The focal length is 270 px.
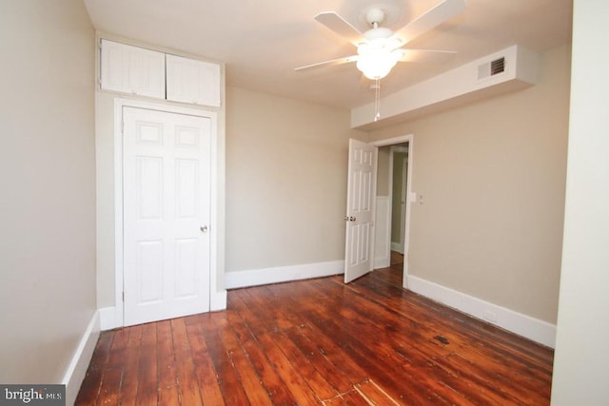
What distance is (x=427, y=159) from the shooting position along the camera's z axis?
11.7 feet

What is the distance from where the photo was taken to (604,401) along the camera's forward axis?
1116 millimetres

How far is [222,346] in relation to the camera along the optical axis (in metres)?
2.27

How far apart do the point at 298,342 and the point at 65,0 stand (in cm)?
293

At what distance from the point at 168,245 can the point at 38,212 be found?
153 centimetres

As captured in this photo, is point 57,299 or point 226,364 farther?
point 226,364

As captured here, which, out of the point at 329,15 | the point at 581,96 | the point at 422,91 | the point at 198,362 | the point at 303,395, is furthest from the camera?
the point at 422,91

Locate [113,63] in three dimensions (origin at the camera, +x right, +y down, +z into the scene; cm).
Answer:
(-174, -128, 243)

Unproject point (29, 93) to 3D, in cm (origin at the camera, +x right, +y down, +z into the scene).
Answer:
(-121, -48, 117)

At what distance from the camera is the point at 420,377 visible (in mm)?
1934

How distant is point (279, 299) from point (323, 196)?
1.74m

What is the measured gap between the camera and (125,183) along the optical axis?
253cm

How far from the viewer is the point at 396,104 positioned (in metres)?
3.52

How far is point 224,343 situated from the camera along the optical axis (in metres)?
2.32

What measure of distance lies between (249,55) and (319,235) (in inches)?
105

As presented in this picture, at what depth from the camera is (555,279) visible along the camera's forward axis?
237cm

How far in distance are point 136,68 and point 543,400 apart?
4.13 metres

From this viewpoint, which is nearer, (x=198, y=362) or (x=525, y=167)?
(x=198, y=362)

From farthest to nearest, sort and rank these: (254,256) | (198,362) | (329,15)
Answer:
(254,256) > (198,362) > (329,15)

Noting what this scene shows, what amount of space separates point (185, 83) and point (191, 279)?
2038 mm

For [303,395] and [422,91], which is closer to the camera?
[303,395]

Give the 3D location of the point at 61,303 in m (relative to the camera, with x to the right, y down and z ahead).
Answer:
(-1.40, 0.58, 1.54)

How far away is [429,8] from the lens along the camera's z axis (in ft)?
6.28
